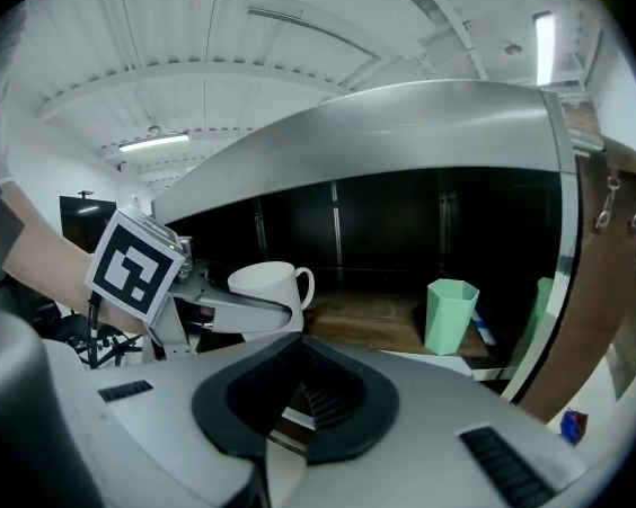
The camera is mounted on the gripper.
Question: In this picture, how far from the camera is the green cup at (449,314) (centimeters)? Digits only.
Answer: 17.7

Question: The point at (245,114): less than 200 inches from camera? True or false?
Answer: True.

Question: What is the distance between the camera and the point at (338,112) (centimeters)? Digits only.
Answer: 12.7

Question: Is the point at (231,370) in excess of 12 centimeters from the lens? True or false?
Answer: False.

